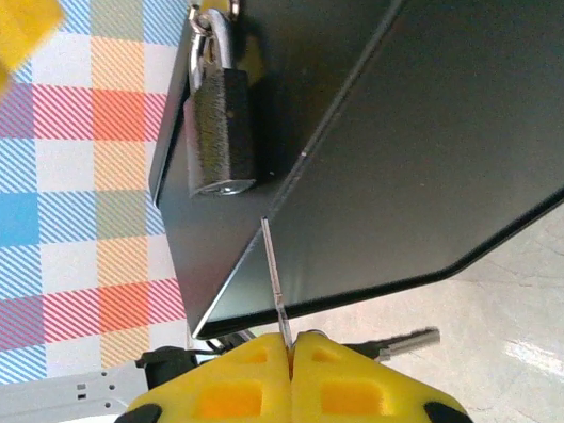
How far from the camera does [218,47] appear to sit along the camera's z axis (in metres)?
0.108

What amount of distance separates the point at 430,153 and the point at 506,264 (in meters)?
0.159

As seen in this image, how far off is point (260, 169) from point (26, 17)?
5.51 inches

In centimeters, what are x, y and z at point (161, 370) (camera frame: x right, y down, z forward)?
(-13.7, 18.1, 48.2)

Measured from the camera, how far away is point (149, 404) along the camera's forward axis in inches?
2.58

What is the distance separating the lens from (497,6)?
7.1cm

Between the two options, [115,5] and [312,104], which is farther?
[115,5]

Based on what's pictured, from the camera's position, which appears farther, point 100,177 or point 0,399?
point 100,177

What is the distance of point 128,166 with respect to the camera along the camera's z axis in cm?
75.0

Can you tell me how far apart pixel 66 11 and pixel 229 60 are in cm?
71.7

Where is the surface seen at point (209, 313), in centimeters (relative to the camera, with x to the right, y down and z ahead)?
(-2.8, 4.0, 16.4)

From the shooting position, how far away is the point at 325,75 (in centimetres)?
8.4

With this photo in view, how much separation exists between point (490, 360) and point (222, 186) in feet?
0.719

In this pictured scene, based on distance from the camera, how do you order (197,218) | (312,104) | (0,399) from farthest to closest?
(0,399)
(197,218)
(312,104)

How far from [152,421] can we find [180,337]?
2.719 feet

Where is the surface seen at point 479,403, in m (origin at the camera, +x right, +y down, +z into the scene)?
(0.121, 0.118, 0.257)

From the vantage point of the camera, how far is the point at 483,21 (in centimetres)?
7.4

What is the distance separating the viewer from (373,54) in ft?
0.241

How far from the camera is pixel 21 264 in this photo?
0.690 meters

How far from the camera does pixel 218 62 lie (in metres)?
0.108

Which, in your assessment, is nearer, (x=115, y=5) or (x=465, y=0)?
(x=465, y=0)

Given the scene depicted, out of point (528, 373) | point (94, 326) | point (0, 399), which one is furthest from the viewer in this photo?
point (94, 326)

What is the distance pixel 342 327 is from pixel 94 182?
0.538m
